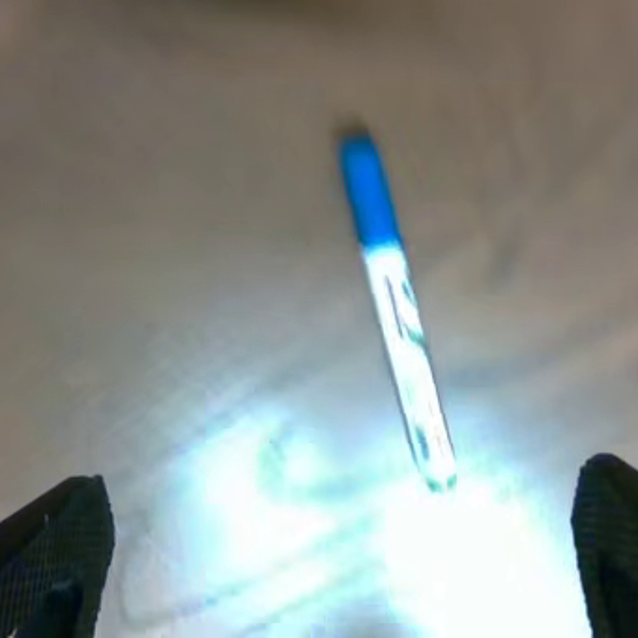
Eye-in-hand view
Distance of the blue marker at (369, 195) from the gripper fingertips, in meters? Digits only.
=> 0.144
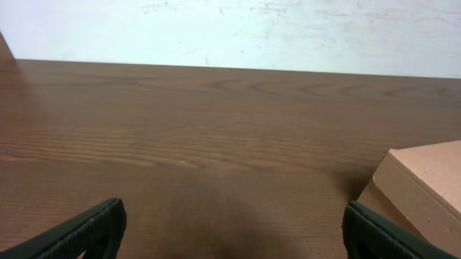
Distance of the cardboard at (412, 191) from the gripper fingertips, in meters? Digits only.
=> 0.184
